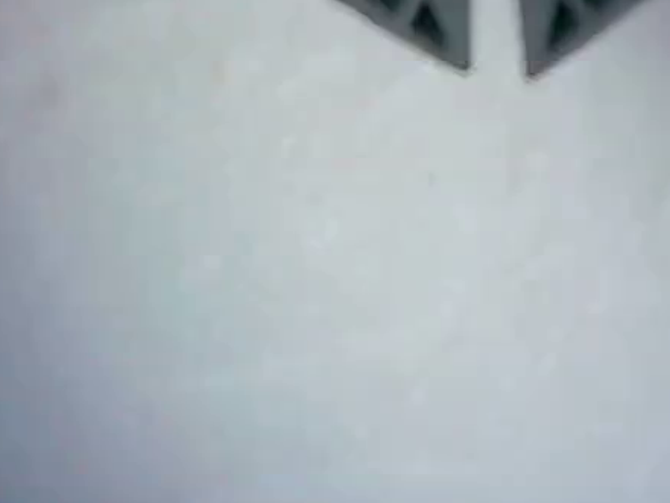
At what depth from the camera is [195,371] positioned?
171 mm

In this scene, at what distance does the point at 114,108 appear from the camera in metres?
0.20

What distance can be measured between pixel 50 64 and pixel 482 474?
0.533ft

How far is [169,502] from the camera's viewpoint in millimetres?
160

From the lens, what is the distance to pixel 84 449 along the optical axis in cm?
16.2

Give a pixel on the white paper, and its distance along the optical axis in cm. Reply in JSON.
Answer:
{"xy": [252, 329], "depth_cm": 17.7}

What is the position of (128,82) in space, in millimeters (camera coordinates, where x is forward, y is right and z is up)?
(198, -61, 50)

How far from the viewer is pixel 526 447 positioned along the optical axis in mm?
175

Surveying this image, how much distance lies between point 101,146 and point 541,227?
125mm

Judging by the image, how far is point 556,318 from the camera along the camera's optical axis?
0.615 ft

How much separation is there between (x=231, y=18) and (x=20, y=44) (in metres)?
0.07

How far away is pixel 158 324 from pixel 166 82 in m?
0.07

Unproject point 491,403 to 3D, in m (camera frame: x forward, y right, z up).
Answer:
(0.177, 0.038, -0.037)

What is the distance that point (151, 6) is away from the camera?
8.18 inches

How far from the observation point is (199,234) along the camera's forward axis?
0.18m
